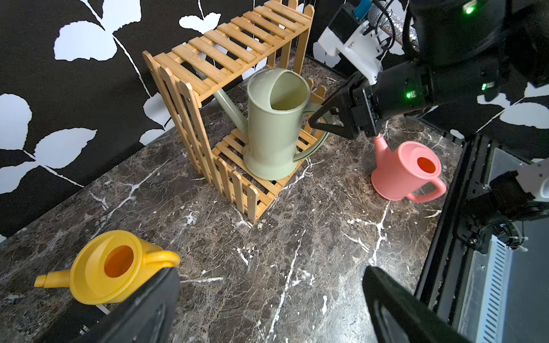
How far apart are the point at (193, 308) and the point at (309, 193) in real space, point to point (inches)?

13.2

How far apart are the point at (481, 77) and the point at (369, 210) in real space, point to point (inches)?

14.2

How far apart are the point at (404, 112) and the point at (451, 193) in real space, point to point (inches)?

18.3

Distance of the point at (369, 210) from the lens (inches)?

19.2

From where the camera stands, is the point at (309, 193) or the point at (481, 77) closer?

point at (481, 77)

How far back from the lens is the point at (305, 200) (inches)?

19.1

